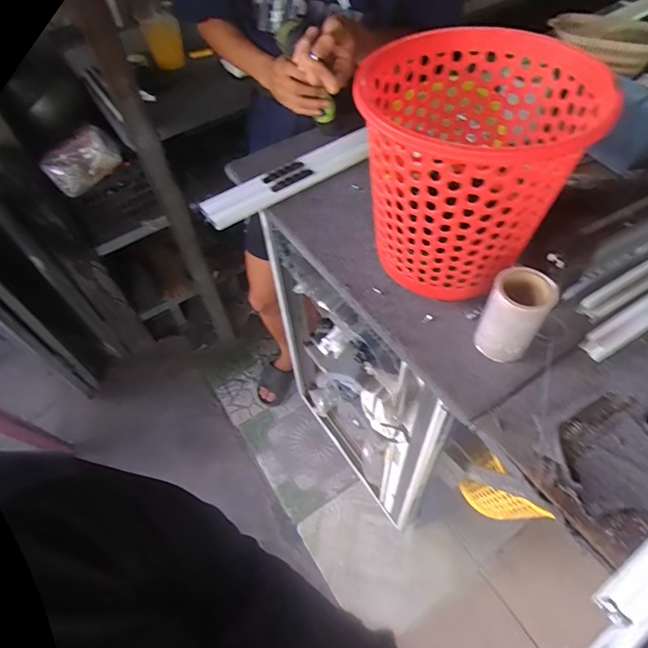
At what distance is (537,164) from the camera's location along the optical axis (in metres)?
0.390

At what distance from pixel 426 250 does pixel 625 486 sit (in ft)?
1.047

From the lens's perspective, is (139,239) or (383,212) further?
(139,239)

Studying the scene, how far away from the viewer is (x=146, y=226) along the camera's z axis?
1.288 m

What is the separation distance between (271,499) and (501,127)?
1173 millimetres

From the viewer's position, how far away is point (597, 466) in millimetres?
457

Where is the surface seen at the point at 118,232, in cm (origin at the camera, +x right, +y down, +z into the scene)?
(-57.5, -25.5, 122.2)

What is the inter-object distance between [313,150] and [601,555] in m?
0.684

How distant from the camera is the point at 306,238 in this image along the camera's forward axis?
0.668 m

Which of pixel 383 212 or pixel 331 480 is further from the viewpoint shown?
pixel 331 480

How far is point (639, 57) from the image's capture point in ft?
2.696

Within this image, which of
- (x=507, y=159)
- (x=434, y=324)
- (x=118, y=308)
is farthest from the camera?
(x=118, y=308)

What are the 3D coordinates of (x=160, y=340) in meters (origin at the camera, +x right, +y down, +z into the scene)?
(-0.615, 0.062, 1.647)

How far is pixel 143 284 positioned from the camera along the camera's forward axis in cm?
142.9

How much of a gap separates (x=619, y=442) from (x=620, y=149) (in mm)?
449

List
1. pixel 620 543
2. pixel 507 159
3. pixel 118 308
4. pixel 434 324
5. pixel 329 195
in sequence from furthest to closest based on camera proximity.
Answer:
1. pixel 118 308
2. pixel 329 195
3. pixel 434 324
4. pixel 620 543
5. pixel 507 159

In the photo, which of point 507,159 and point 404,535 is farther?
point 404,535

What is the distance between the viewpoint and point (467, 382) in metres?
0.511

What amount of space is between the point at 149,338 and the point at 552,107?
1483mm

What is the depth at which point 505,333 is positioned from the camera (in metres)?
0.490

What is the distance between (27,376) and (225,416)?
0.710 m

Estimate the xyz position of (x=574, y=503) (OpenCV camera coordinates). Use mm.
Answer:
(249, 178, 434)

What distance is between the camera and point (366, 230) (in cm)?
67.8
